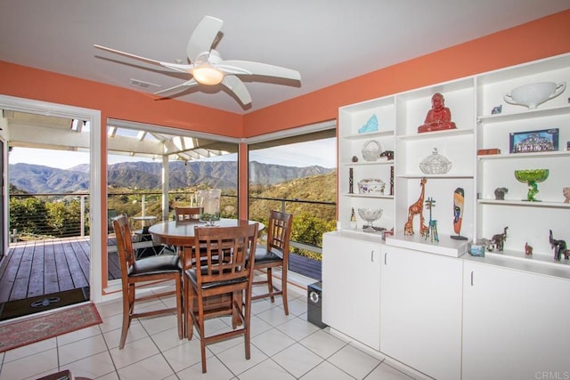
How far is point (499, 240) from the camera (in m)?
1.916
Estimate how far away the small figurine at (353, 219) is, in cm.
283.6
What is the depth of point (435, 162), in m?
2.193
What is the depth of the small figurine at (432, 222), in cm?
209.0
